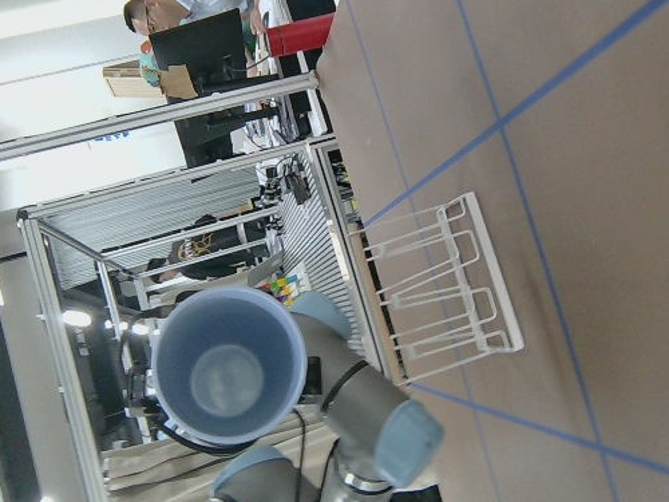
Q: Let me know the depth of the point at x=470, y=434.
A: Close to 118.2 centimetres.
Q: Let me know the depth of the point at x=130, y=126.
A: Close to 146.0 centimetres.
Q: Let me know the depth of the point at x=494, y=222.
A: Close to 83.3 centimetres.
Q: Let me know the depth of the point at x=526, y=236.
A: Close to 75.8 centimetres.
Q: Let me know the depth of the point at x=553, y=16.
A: Close to 57.8 centimetres.
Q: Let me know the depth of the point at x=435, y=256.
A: Close to 109.1 centimetres.
